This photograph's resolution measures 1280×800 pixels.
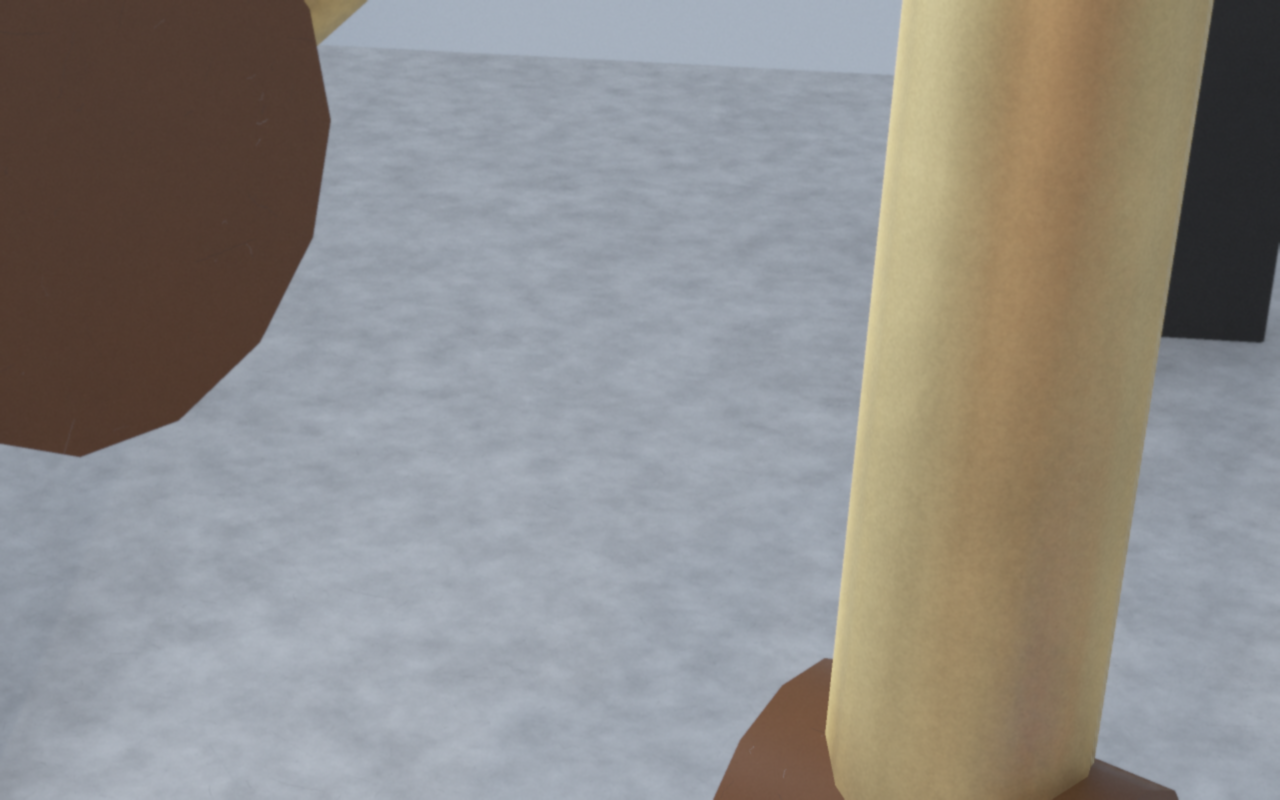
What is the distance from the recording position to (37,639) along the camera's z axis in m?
2.467

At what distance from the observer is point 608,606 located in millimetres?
2583

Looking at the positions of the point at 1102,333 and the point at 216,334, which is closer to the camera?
the point at 216,334

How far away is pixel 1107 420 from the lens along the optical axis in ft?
1.106

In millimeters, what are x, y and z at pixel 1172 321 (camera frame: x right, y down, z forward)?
(808, -119, 3412)

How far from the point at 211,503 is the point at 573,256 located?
103.8 cm

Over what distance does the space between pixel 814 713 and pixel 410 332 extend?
2.977 metres

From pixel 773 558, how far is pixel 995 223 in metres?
2.396

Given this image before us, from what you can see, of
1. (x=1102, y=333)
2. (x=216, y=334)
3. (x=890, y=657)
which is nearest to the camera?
(x=216, y=334)

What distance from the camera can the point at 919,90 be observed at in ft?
1.078

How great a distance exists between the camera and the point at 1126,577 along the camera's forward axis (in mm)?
2696

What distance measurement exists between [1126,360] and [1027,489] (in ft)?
0.079

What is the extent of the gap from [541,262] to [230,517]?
1010 mm

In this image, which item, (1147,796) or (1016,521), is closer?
(1016,521)

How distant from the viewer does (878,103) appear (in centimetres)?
457.1

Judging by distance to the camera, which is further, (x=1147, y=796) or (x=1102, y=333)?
(x=1147, y=796)

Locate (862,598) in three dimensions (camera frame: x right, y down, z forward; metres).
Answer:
(0.036, 0.032, 0.359)

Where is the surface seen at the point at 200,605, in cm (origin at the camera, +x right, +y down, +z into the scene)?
(-49.9, 23.3, 255.1)

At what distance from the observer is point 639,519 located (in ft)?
9.160

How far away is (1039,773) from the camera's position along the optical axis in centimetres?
35.8

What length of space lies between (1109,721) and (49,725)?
110.9 cm

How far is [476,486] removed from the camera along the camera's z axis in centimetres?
286.1

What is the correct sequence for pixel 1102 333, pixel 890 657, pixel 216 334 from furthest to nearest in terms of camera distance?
pixel 890 657 > pixel 1102 333 > pixel 216 334
